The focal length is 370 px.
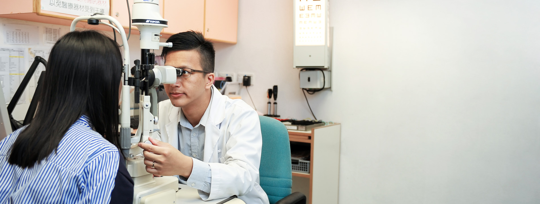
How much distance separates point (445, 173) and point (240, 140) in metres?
1.80

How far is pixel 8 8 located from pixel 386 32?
2.27 meters

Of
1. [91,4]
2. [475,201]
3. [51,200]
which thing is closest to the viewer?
[51,200]

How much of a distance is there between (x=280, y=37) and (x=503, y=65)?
1.57 m

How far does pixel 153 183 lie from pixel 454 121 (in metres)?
2.11

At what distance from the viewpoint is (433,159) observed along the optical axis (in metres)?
2.54

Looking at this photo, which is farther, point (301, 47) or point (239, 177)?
point (301, 47)

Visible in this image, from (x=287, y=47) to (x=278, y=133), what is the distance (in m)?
1.64

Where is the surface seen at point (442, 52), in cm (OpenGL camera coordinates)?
(115, 33, -248)

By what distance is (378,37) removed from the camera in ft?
8.69

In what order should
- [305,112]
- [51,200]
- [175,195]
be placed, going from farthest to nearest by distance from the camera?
[305,112] > [175,195] > [51,200]

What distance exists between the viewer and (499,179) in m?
2.37

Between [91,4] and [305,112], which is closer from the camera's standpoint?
[91,4]

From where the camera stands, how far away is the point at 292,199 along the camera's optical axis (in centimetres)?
137

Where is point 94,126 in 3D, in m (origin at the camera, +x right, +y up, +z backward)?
(-0.42, -0.06, -0.90)

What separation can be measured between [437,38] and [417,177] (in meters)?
0.96

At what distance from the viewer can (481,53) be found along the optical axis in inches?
93.6

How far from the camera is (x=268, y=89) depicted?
3.10m

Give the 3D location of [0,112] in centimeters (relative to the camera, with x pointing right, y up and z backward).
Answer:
(-106, -4, -146)

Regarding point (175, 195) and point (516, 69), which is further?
point (516, 69)

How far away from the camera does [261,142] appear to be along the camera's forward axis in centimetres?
137

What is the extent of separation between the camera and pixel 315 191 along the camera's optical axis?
8.07 ft

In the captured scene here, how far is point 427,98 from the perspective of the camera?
8.32ft
